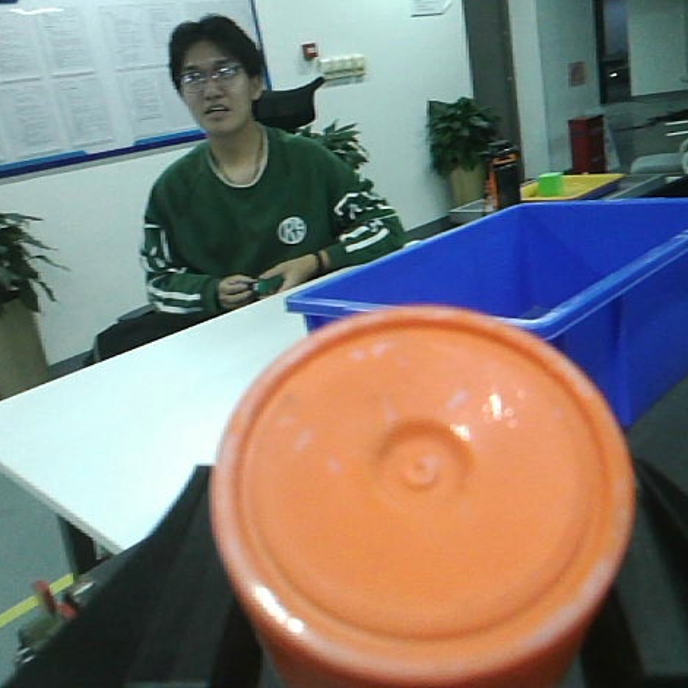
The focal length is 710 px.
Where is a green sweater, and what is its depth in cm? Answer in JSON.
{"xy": [211, 228], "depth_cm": 169.9}
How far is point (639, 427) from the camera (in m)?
0.724
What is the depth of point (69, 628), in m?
0.080
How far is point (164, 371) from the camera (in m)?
1.228
